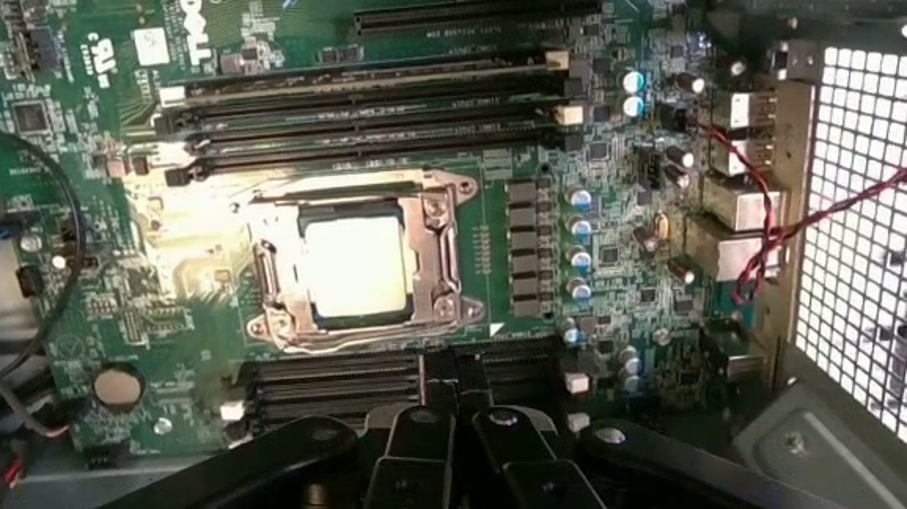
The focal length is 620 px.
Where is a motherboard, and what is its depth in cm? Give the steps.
Position in the image: (346, 124)
Endpoints: (2, 129), (697, 96)
Size in pixels = sqrt((697 - 2)**2 + (129 - 96)**2) = 696 px
Actual size ~ 27.5 cm
Distance from the camera = focal length * actual size / size in pixels = 620 * 27.5 / 696 = 24.5 cm
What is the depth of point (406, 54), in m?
0.24
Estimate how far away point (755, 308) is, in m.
0.25
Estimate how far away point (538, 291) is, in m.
0.26
